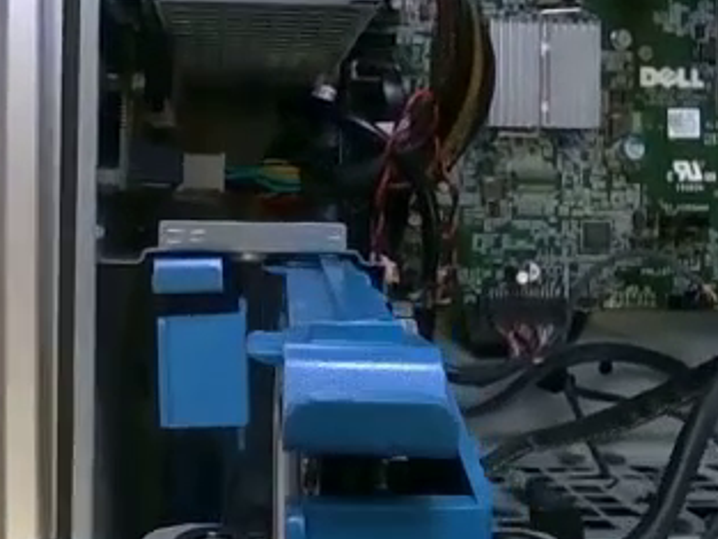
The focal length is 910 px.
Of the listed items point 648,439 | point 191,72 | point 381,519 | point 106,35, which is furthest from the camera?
point 648,439

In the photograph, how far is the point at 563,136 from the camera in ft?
1.180

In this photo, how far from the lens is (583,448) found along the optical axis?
15.09 inches

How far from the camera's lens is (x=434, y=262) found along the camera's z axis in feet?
0.961

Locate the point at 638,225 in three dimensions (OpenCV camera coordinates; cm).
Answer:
(10.8, -1.8, 36.7)

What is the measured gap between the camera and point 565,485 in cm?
34.4

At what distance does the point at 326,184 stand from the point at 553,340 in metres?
0.119

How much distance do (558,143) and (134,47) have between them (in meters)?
0.190

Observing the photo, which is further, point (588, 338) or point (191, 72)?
point (588, 338)

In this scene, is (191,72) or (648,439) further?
(648,439)

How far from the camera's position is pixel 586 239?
1.195ft

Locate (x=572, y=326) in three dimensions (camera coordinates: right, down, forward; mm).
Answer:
(83, 22, 369)

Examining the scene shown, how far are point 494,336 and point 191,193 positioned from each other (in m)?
0.150

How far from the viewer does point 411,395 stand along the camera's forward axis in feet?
0.347

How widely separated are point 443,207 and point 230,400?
0.537 ft

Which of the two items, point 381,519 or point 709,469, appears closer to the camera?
point 381,519

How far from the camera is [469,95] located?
0.949ft

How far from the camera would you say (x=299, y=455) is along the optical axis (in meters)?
0.108

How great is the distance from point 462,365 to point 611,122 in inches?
4.37

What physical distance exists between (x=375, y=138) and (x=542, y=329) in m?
0.123

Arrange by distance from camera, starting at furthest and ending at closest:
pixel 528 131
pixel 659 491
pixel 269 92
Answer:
1. pixel 528 131
2. pixel 269 92
3. pixel 659 491

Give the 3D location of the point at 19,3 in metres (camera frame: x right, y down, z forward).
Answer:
(-0.139, -0.109, 0.354)

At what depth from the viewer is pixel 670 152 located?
1.210 ft
